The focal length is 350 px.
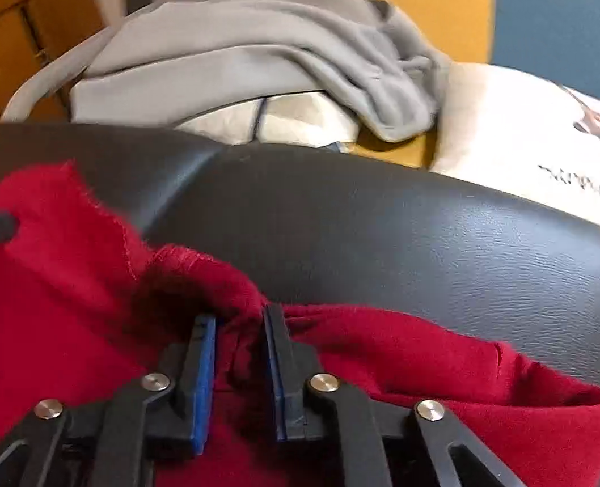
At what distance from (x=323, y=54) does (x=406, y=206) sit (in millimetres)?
342

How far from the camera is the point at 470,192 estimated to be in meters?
0.19

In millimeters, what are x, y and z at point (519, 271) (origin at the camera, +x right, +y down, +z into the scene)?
(115, 16, 155)

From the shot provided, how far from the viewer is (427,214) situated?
181 mm

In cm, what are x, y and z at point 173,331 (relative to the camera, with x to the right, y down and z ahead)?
(-4.6, 3.4, 12.1)

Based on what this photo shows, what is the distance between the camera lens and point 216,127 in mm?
449

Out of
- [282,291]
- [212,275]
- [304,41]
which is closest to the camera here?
[212,275]

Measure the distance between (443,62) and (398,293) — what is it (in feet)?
1.67

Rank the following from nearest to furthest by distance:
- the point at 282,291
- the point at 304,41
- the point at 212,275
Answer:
the point at 212,275 → the point at 282,291 → the point at 304,41

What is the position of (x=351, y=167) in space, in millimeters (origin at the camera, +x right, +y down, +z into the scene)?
(32, -46, 210)

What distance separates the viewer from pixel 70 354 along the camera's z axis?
0.11m

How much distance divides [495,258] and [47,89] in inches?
28.46

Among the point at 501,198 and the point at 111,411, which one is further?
the point at 501,198

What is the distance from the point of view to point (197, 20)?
1.619 feet

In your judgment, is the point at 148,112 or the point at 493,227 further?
the point at 148,112

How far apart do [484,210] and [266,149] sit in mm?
145

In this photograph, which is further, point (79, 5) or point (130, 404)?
point (79, 5)

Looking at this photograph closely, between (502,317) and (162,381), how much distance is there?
0.476 feet

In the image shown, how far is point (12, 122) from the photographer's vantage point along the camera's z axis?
323mm

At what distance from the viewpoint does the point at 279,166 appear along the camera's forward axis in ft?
0.70

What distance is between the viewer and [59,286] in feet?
0.43

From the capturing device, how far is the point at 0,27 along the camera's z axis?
1.986 ft

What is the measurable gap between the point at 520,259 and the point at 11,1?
133.0 cm
